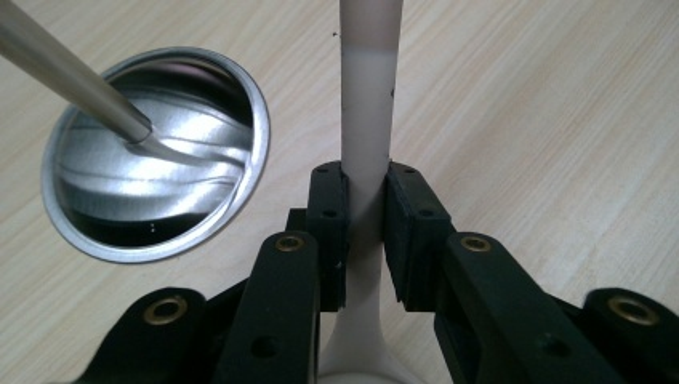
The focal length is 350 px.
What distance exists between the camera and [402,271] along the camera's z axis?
0.278 ft

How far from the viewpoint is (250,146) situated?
0.208 meters

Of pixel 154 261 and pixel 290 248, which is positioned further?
pixel 154 261

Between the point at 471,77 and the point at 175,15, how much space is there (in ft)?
0.700

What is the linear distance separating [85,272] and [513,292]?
0.730ft

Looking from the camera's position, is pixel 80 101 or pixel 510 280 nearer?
pixel 510 280

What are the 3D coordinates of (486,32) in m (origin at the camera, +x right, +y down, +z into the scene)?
(0.093, -0.102, 0.220)

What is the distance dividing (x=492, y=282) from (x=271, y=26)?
0.232 metres

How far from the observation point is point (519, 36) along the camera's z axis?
0.217 meters

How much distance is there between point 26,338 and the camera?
0.187 metres

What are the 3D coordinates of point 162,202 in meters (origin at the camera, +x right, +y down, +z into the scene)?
(-0.103, 0.006, 0.201)

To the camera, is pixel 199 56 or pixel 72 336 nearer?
pixel 72 336

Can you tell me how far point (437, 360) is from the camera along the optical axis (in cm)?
16.4

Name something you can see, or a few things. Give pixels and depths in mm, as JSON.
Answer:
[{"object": "white spatula", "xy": [367, 103], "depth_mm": 87}, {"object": "round metal cup", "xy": [156, 151], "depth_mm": 210}]

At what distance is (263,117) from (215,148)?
34 mm

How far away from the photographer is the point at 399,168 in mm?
103

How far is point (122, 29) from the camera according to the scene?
0.253 metres

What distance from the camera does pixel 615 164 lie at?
0.186m
